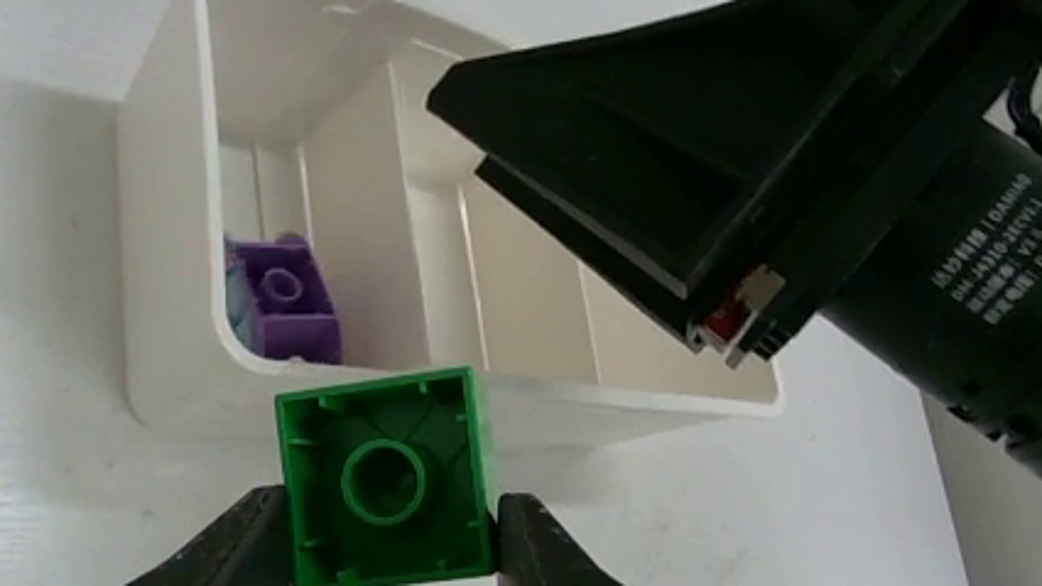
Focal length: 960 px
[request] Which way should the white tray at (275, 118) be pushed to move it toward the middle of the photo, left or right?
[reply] right
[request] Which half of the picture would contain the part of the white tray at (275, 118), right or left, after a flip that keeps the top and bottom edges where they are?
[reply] right
